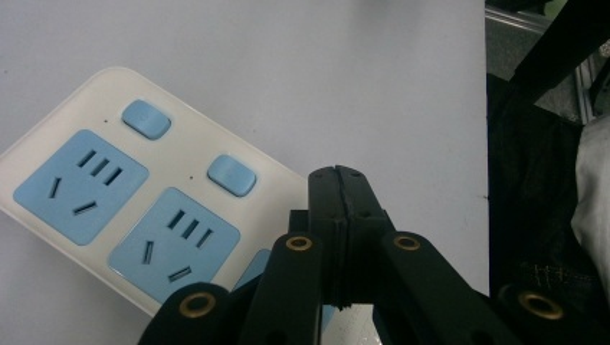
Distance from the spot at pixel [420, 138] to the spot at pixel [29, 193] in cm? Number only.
17.8
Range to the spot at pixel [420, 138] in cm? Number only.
17.6
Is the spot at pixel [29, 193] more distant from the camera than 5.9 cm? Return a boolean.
true
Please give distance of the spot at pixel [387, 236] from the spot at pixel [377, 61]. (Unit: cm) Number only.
14.8
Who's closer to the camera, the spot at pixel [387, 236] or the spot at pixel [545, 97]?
spot at pixel [387, 236]
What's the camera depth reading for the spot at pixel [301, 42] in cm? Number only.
18.7
